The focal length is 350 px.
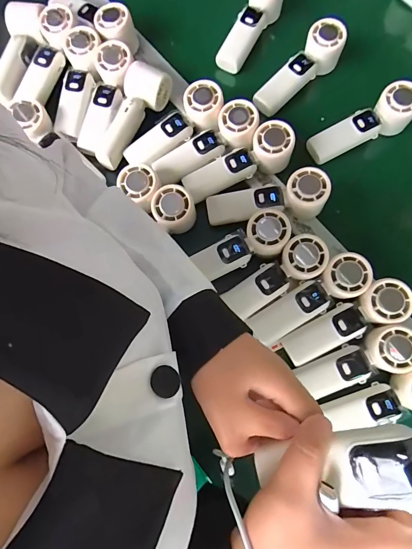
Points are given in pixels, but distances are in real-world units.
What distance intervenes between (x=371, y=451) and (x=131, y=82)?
540 mm

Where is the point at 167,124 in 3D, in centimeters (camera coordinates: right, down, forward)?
(-5.6, -21.7, 50.2)

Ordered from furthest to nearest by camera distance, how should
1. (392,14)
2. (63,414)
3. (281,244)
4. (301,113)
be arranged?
(392,14), (301,113), (281,244), (63,414)

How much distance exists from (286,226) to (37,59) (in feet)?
1.52

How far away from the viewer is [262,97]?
1.757 feet

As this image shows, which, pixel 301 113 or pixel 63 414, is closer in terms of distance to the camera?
pixel 63 414

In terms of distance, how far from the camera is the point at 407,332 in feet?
1.36

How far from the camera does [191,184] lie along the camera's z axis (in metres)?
0.50

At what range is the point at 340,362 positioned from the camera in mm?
427

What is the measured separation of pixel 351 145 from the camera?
0.52m

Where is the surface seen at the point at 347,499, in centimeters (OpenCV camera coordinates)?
(8.5, 13.5, 20.8)

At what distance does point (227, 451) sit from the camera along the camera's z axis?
0.23m

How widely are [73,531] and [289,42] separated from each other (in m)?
0.71

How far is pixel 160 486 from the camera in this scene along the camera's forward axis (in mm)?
179

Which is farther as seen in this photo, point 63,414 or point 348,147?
point 348,147

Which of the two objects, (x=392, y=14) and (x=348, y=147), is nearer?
(x=348, y=147)

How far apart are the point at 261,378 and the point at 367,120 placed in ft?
1.45

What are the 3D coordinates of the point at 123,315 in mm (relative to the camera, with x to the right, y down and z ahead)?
(-46, 23, 194)

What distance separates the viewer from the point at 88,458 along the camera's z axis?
0.492 feet

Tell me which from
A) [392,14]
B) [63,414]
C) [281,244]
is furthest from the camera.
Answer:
[392,14]

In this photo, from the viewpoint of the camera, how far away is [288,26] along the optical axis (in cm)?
60.0

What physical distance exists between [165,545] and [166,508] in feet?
0.06

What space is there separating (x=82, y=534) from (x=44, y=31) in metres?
0.65
